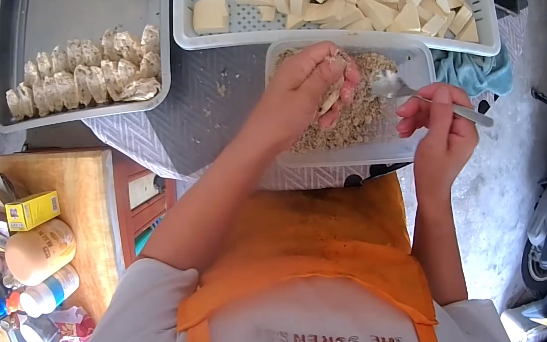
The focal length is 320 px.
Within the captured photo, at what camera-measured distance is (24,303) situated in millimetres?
437

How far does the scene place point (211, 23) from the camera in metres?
0.373

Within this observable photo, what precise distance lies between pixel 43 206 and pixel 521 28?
0.975m

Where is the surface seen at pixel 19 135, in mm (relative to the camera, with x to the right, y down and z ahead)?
(-1184, -178, 1110)

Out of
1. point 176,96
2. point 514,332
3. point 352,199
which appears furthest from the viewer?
point 514,332

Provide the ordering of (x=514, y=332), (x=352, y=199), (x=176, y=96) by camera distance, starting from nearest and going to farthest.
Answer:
(x=176, y=96), (x=352, y=199), (x=514, y=332)

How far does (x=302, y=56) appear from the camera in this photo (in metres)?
0.274

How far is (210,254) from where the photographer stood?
0.333 metres

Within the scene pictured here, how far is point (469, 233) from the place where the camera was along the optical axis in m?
1.142

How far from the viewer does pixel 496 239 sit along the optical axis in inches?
45.40

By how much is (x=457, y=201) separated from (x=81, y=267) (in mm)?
1312

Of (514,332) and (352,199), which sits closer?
(352,199)

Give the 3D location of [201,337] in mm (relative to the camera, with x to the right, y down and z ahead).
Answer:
(-50, 119, 197)

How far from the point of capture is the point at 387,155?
42.7 centimetres

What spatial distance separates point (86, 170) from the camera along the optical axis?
564 millimetres

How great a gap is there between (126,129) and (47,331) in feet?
1.979

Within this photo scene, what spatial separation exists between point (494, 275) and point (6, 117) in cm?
180.4

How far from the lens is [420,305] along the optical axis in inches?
9.16

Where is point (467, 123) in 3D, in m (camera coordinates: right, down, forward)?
(0.183, -0.045, 0.254)

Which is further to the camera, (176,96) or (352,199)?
(352,199)

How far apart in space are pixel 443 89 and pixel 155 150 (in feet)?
1.209

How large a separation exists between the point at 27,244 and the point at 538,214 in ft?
5.470
